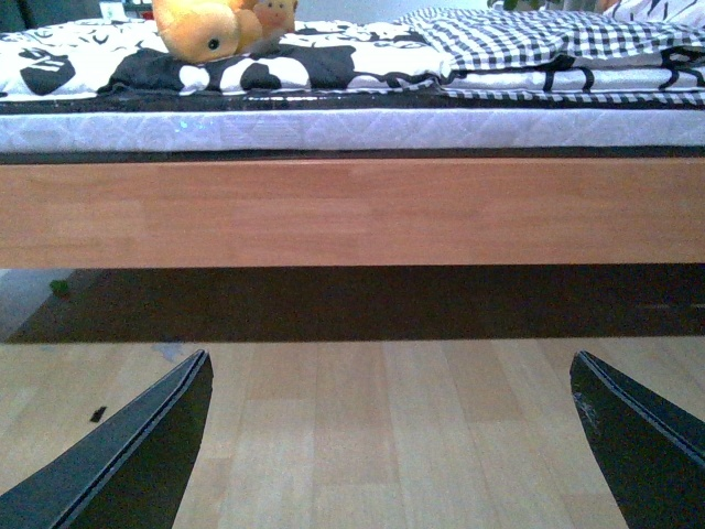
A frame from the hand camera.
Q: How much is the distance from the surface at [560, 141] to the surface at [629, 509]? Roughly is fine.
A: ~641 millimetres
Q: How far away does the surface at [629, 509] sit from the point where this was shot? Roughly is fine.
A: About 83 millimetres from the camera.
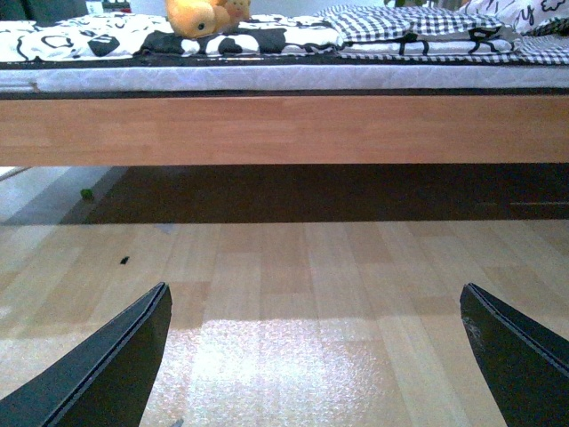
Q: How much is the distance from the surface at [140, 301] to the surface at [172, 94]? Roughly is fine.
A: ~848 millimetres
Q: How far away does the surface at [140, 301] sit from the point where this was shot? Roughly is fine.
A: About 91 millimetres from the camera.
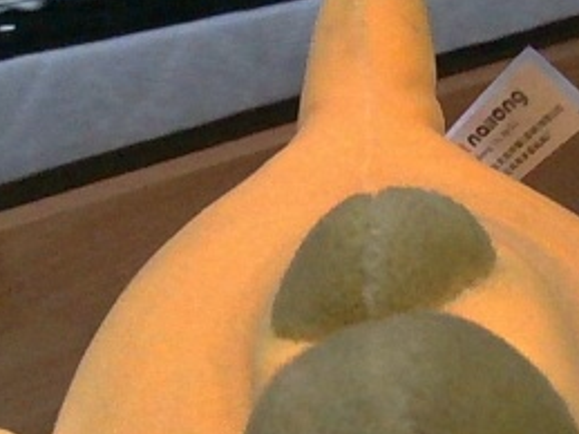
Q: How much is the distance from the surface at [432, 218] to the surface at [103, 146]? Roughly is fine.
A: ~428 millimetres
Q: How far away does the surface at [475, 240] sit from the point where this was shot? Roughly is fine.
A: About 79 millimetres from the camera.
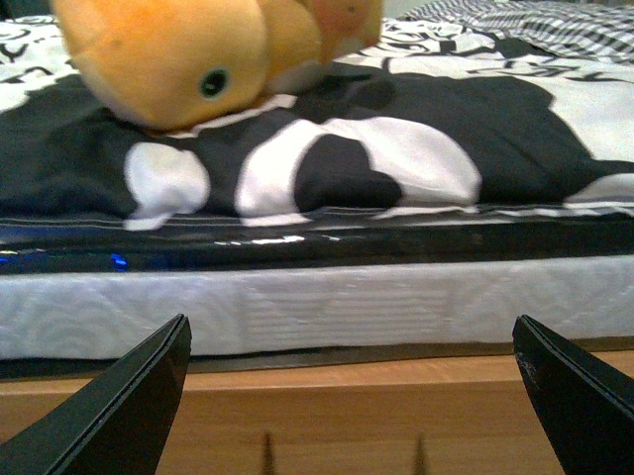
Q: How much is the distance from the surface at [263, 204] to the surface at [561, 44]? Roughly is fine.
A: ~715 millimetres
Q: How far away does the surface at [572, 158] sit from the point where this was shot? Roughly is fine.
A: About 197 millimetres from the camera.
